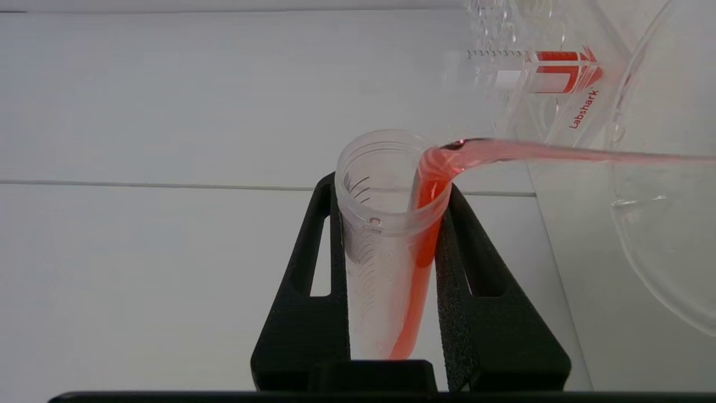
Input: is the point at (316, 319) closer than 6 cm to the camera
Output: No
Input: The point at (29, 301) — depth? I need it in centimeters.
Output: 33.1
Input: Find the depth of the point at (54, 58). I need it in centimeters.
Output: 51.5
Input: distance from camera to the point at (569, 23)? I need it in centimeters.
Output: 27.8
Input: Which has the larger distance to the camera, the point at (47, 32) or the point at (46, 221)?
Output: point at (47, 32)
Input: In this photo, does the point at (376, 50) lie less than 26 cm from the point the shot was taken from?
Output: No
